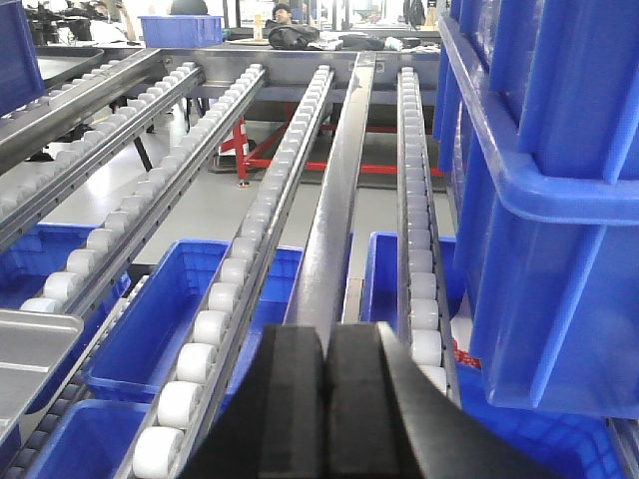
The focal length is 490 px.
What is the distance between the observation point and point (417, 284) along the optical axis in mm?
444

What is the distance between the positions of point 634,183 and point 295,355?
7.58 inches

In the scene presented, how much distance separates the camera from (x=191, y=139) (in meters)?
0.75

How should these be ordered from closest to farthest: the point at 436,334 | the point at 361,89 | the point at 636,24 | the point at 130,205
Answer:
the point at 636,24 < the point at 436,334 < the point at 130,205 < the point at 361,89

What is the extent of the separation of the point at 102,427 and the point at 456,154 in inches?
27.89

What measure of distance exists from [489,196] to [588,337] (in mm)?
111

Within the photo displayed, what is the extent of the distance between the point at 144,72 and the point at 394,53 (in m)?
0.52

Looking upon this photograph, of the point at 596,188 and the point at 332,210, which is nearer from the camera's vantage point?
the point at 596,188

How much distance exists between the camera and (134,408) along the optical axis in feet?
2.61

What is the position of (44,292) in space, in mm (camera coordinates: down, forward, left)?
(63, 445, 246)

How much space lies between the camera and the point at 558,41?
231 millimetres

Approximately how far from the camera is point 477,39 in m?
0.45

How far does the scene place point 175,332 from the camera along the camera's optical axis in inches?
45.97

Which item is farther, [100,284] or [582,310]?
[100,284]

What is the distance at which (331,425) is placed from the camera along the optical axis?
0.272 ft

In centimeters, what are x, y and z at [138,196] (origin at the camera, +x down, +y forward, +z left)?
(-3.3, 60.9, 22.3)

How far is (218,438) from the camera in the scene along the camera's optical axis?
0.247ft

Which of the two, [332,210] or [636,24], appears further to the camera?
[332,210]

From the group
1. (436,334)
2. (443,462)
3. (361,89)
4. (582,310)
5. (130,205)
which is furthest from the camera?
(361,89)

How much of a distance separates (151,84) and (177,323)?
558 millimetres

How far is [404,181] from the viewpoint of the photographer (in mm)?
625

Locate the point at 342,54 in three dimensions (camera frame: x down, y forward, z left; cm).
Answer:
(-35.9, 105.0, -5.0)

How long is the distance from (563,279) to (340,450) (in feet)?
0.73
